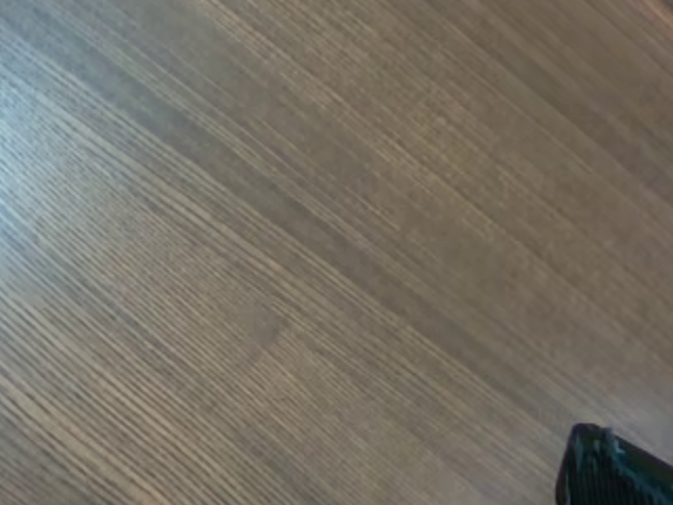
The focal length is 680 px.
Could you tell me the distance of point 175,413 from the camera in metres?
0.273

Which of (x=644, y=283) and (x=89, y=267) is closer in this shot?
(x=89, y=267)

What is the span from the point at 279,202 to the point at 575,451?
21.8cm

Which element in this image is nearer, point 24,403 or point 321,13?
point 24,403

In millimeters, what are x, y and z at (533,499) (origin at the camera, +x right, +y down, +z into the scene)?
(87, 111, 328)

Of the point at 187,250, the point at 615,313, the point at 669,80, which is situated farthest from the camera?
the point at 669,80

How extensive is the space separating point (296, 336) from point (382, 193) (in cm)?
7.8

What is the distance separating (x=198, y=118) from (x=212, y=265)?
0.066 m

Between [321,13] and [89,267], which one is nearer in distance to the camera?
[89,267]

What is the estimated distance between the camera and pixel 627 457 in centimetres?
8.8

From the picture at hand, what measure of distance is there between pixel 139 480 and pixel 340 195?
149mm

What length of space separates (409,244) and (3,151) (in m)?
0.184

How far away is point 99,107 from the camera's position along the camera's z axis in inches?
10.97

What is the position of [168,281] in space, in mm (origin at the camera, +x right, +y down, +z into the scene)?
(-70, 12, 280)

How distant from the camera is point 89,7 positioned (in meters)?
0.283

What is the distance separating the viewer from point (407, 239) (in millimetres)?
324

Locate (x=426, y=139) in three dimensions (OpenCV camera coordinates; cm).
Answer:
(4.2, -5.5, 33.5)

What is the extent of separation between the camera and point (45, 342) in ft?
0.846

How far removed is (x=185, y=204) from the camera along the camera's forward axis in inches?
11.29

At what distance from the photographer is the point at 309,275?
0.303 meters

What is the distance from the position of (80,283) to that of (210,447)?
85mm

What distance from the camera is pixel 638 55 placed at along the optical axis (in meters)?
0.392

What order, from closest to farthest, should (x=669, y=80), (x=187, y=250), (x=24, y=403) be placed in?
(x=24, y=403) → (x=187, y=250) → (x=669, y=80)
